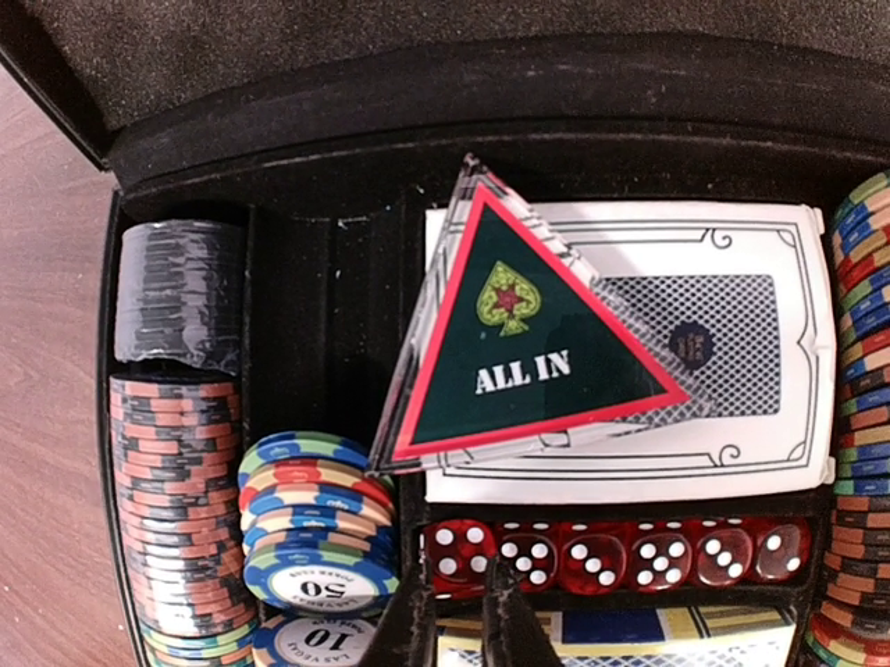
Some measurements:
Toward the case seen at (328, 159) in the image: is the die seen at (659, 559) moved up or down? Up
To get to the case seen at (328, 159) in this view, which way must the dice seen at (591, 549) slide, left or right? Left
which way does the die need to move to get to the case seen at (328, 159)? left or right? Left
